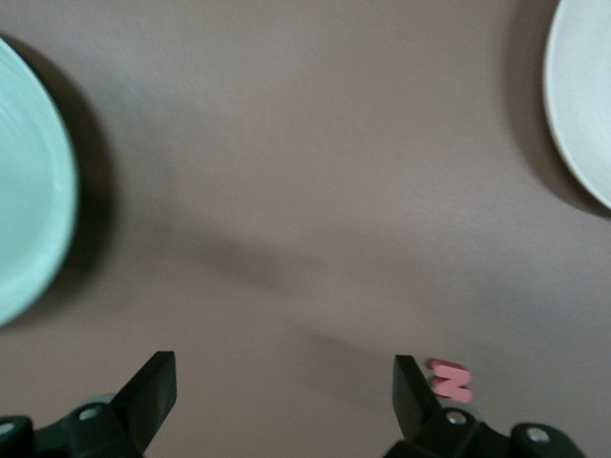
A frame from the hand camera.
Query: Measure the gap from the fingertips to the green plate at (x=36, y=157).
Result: Approximately 0.201 meters.
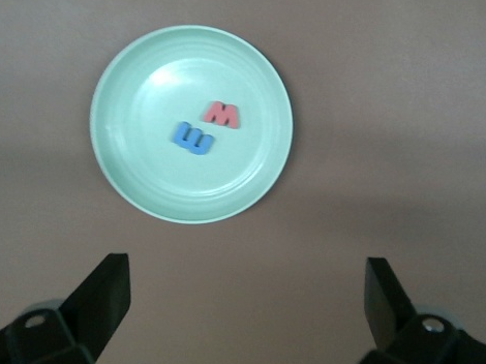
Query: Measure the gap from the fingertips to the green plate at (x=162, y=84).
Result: Approximately 0.291 meters.
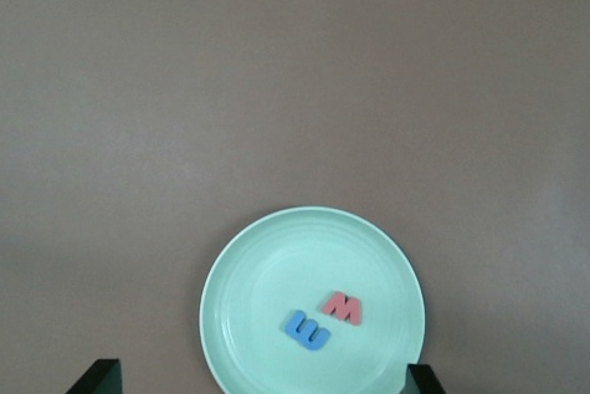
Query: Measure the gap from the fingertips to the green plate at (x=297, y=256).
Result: Approximately 0.286 meters.
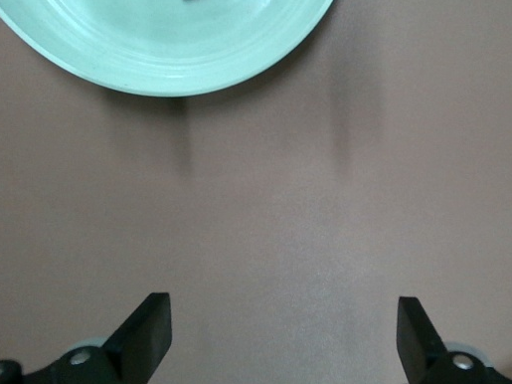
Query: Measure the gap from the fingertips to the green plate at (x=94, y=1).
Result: Approximately 0.192 meters.
